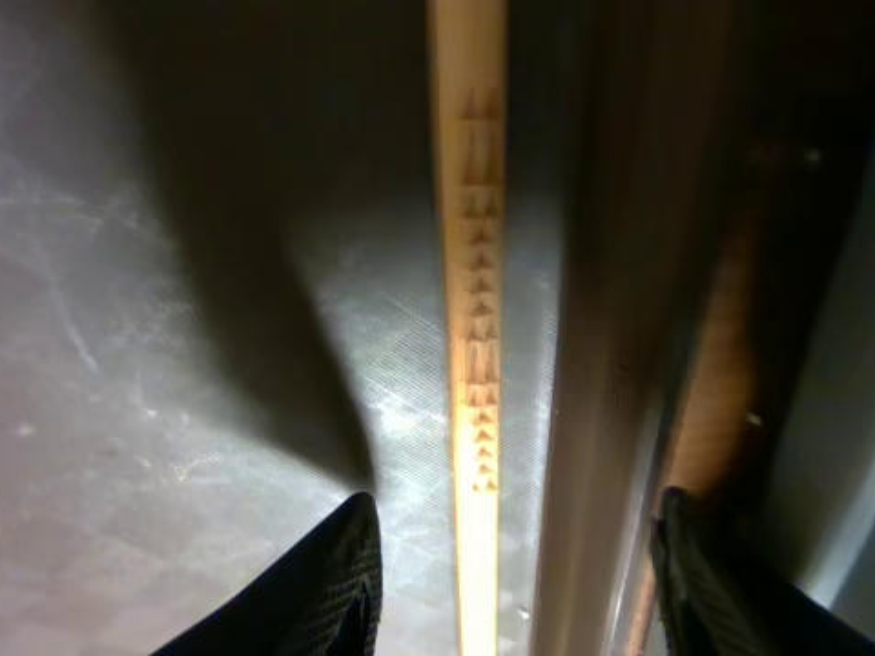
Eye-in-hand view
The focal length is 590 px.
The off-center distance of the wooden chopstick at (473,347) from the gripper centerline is 0.5 centimetres left.
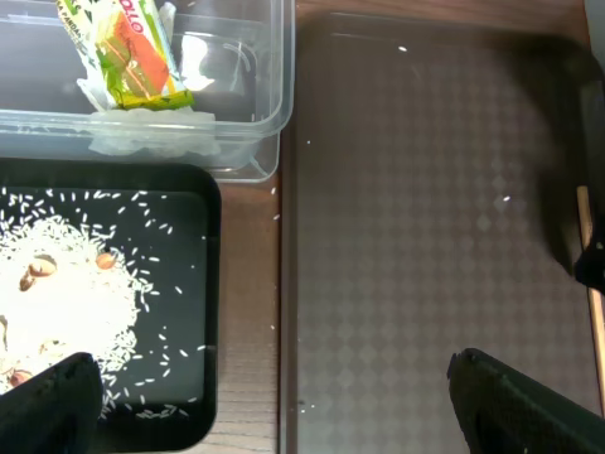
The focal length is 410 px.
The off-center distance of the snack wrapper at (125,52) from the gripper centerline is 9.4 centimetres left.
